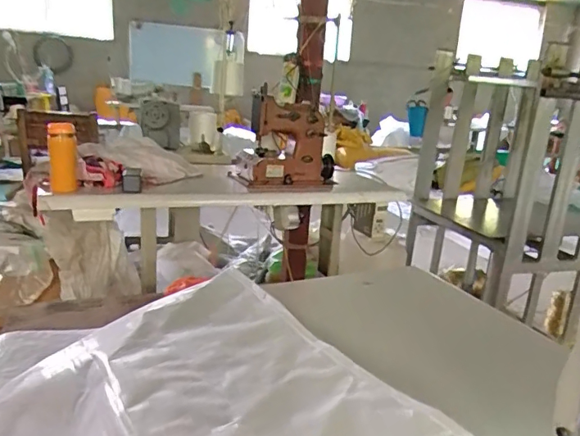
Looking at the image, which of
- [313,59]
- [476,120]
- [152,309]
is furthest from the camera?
[476,120]

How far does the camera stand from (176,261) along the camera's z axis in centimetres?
201.0

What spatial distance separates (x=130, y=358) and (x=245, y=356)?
0.132 m

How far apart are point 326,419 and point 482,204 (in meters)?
1.819

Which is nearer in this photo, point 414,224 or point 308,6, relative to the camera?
point 308,6

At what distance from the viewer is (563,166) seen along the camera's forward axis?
1541mm

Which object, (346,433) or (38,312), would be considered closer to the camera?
(346,433)

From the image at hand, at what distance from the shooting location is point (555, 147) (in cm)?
151.6

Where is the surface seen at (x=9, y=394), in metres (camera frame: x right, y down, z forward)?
(-0.364, 0.229, 0.635)

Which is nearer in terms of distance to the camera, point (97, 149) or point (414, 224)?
point (97, 149)

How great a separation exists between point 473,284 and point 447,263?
0.405 metres

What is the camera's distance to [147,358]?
1.846 ft

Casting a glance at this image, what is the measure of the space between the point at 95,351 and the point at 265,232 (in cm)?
198.4

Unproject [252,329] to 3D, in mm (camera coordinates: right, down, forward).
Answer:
(-47, 139, 615)

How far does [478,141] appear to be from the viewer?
2087 millimetres

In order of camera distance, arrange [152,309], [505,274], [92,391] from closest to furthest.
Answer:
[92,391], [152,309], [505,274]

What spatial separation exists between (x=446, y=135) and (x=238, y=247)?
1.168 metres

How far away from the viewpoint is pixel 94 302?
1239 mm

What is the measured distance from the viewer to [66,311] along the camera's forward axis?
1.187 meters

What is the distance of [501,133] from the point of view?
6.711 feet

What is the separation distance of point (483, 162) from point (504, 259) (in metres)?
0.641

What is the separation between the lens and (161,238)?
2469mm

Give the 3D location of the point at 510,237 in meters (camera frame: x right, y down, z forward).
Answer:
(0.704, 0.061, 1.563)
